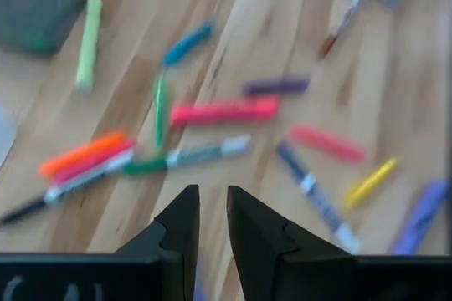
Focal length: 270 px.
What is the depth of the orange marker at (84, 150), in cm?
25.9
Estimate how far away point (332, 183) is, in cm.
30.3
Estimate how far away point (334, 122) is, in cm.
32.7
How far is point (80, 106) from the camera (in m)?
0.292
